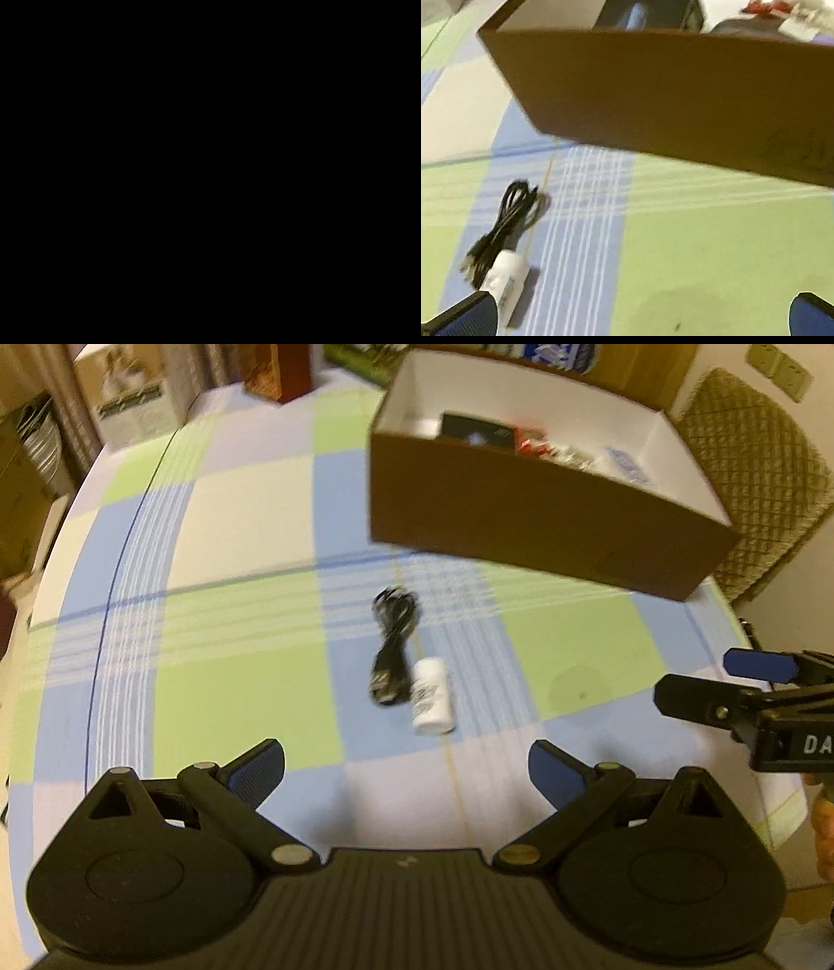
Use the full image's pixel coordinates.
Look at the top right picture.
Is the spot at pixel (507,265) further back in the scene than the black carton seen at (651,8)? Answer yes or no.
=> no
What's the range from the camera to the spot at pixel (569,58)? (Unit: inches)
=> roughly 11.6 inches
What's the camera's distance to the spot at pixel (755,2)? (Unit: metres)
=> roughly 0.399 metres
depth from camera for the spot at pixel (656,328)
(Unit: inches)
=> roughly 10.2 inches
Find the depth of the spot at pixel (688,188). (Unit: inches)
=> roughly 12.6 inches
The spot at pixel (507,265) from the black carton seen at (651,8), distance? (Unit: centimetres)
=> roughly 22.8 centimetres
